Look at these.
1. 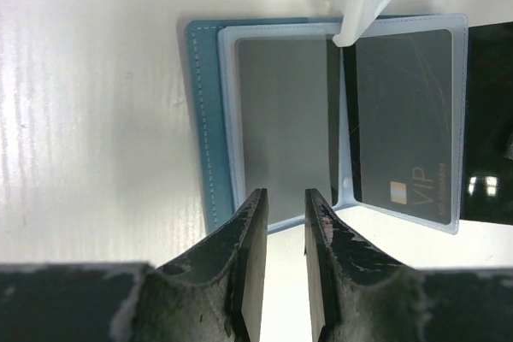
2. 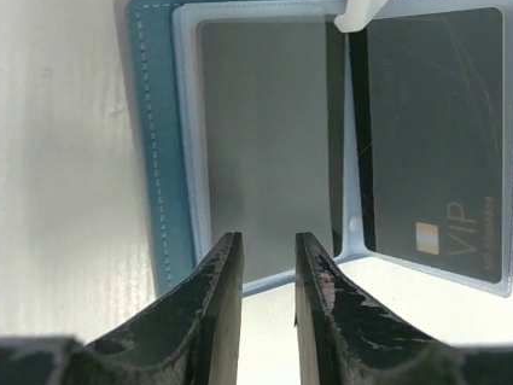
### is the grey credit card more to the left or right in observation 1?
right

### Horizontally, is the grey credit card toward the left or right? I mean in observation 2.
right

